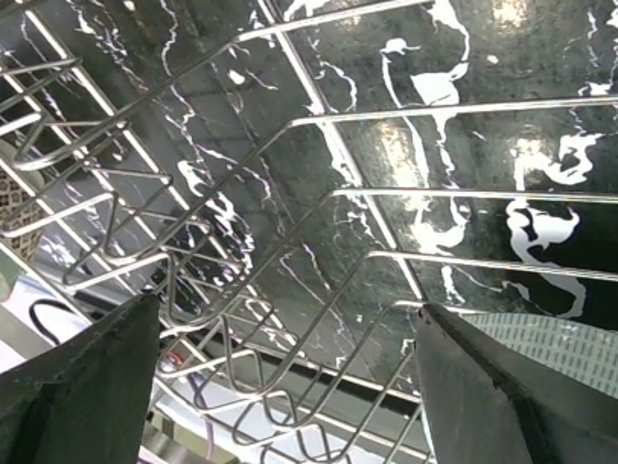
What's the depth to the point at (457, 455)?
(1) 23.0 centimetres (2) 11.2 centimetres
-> 2
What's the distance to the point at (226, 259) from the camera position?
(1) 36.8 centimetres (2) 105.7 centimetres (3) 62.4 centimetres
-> 1
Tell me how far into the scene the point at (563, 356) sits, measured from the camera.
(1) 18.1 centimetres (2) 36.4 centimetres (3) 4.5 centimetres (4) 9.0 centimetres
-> 1
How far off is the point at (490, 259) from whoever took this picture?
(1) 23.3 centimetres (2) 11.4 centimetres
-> 1
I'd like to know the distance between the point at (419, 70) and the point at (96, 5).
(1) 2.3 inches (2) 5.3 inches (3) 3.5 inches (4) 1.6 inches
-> 2
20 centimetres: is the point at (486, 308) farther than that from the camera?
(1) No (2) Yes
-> 2
